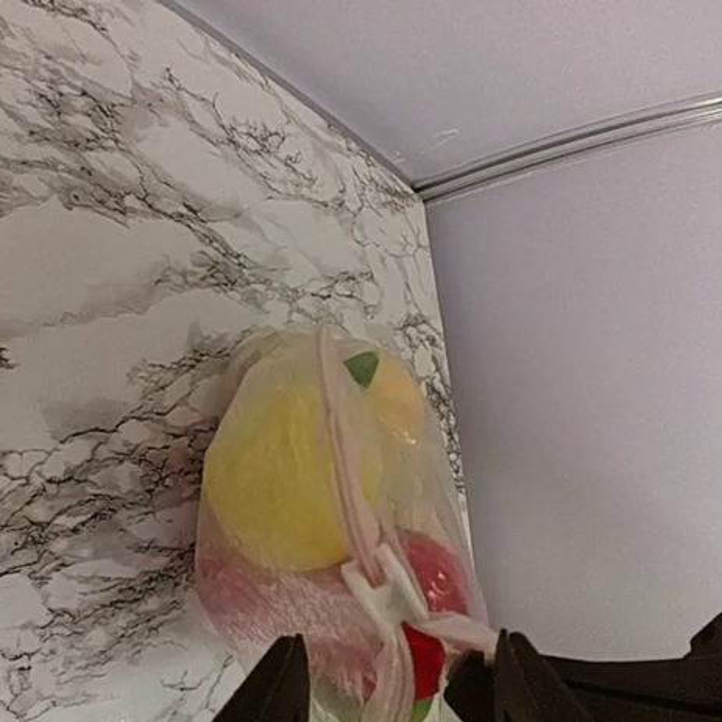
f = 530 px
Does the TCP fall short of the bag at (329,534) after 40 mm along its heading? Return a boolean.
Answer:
true
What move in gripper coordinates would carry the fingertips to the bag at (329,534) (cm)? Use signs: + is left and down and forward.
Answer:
[+2.4, +3.1, +7.5]
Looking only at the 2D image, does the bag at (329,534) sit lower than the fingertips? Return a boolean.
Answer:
false
